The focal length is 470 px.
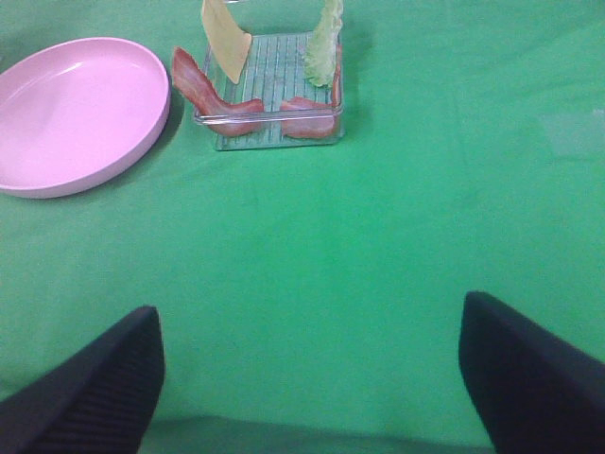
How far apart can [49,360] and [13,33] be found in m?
0.453

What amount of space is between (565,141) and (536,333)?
0.371m

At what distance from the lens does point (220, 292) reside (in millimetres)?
363

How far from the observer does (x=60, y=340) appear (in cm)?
35.6

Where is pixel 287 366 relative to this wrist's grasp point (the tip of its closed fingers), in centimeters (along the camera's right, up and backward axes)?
(-1.0, -7.7, -20.6)

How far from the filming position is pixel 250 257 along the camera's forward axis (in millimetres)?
377

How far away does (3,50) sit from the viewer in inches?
22.87

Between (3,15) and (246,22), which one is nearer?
(246,22)

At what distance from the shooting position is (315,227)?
38.6cm

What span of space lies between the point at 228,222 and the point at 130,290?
0.093m

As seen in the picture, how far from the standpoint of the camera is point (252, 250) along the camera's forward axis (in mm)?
381

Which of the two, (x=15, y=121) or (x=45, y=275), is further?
(x=15, y=121)

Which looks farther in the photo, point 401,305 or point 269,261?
point 269,261

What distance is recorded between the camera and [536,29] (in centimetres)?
49.4

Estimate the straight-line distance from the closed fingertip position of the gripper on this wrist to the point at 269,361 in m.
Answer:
0.223

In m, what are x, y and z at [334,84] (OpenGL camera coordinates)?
(0.030, 0.116, -0.441)

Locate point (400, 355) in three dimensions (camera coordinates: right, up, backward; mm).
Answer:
(67, -99, -322)

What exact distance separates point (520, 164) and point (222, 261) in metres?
0.260

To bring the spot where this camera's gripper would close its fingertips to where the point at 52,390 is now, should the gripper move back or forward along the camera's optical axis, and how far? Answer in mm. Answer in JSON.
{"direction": "back", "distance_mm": 39}

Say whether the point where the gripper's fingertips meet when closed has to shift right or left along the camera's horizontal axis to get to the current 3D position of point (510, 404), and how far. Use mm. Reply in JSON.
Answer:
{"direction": "right", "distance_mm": 42}

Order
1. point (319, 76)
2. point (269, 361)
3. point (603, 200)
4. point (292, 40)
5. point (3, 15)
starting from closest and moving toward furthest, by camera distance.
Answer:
point (269, 361) < point (603, 200) < point (319, 76) < point (292, 40) < point (3, 15)

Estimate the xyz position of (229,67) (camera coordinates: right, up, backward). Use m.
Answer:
(-0.075, 0.146, -0.488)

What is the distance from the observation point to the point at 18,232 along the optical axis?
16.43 inches

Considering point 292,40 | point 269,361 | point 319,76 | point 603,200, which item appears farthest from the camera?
point 292,40

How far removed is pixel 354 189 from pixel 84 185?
23.6cm

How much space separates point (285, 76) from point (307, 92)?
3.5 cm

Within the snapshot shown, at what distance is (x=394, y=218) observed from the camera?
0.383 m
